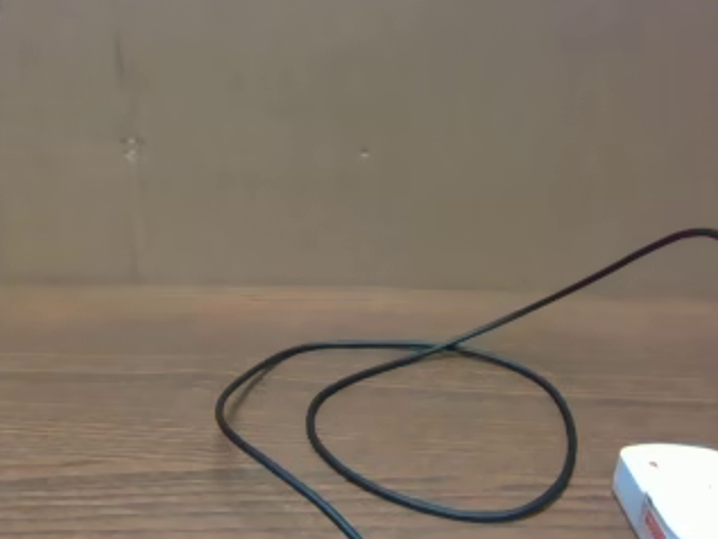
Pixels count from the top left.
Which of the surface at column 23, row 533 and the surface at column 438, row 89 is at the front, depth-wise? the surface at column 23, row 533
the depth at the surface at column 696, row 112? 599mm
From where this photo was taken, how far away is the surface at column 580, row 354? 542mm
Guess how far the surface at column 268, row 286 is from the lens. 633mm
